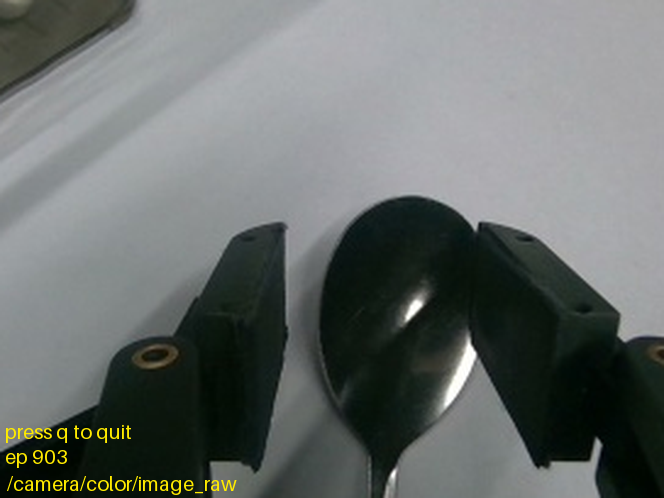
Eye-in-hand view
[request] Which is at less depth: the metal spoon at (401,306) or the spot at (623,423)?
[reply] spot at (623,423)
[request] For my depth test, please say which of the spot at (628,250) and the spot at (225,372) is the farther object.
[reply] spot at (628,250)
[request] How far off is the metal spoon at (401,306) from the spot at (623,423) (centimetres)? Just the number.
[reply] 4.1
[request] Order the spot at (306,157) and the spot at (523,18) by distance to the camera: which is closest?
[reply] spot at (306,157)
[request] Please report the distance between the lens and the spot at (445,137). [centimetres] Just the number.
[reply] 14.5
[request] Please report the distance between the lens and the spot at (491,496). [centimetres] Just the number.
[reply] 10.8
